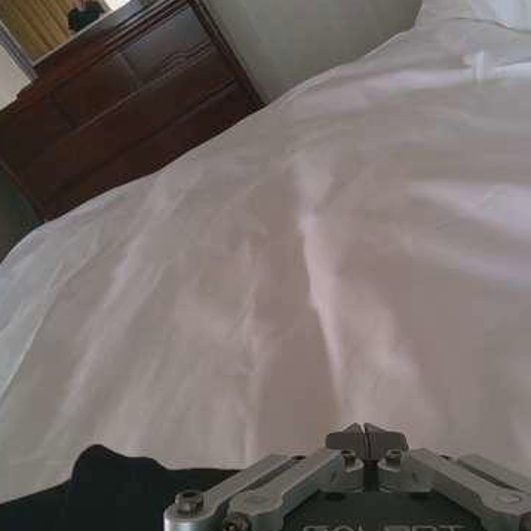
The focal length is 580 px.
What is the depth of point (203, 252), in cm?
69.1
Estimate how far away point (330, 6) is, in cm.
283.7
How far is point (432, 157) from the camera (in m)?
0.561
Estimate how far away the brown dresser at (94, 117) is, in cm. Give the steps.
Physical size ≈ 111.5 cm
Opposite edges: (6, 170), (224, 41)
Size in pixels = √((224 − 6)² + (170 − 41)²) = 253 px
Depth = focal length × physical size ÷ size in pixels = 580 × 111.5 ÷ 253 = 255.6 cm
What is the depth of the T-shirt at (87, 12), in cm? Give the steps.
Physical size ≈ 17.5 cm
Opposite edges: (68, 24), (100, 5)
Size in pixels = √((100 − 68)² + (24 − 5)²) = 37 px
Depth = focal length × physical size ÷ size in pixels = 580 × 17.5 ÷ 37 = 274.3 cm
